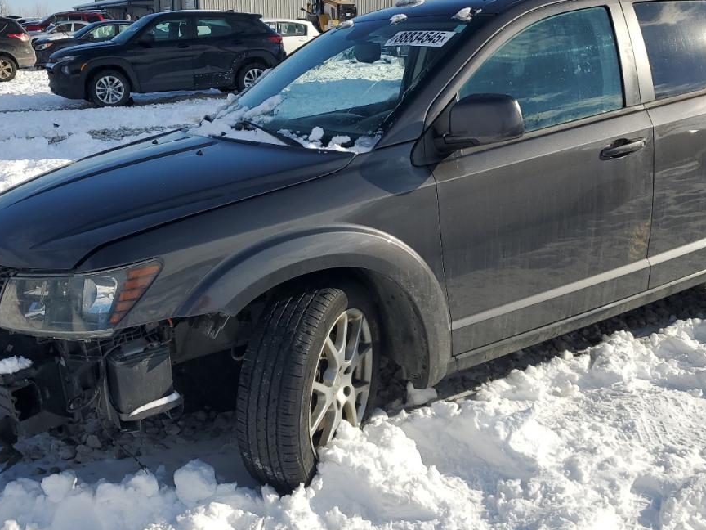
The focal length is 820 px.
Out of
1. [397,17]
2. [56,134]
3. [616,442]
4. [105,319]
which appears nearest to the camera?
[105,319]

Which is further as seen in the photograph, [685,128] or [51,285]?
[685,128]

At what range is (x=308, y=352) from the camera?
286 centimetres

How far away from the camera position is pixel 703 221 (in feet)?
12.9

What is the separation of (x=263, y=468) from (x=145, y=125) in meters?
10.2

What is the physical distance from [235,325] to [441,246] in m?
0.83

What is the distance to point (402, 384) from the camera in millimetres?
3927

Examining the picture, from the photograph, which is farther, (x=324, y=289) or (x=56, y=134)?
(x=56, y=134)

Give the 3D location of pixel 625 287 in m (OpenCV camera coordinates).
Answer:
(1.26, 0.10, 3.75)

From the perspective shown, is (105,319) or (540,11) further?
(540,11)

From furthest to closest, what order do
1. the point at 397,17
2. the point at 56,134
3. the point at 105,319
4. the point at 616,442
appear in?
the point at 56,134
the point at 397,17
the point at 616,442
the point at 105,319

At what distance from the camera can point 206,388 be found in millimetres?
3310

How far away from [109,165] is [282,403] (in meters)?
1.35

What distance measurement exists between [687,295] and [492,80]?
2.40m

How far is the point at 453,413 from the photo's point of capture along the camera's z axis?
3.49m

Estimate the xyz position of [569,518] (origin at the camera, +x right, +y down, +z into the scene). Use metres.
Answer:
(0.73, 0.85, 2.75)

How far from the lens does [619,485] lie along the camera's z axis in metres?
2.91

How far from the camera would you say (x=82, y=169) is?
3.56 m

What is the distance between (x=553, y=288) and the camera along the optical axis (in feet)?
11.5

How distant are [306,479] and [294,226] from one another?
0.90 meters

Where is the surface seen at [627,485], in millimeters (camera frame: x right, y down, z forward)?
(984, 789, 2910)

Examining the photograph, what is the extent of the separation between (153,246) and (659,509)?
75.7 inches

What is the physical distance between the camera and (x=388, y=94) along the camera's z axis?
11.1 ft
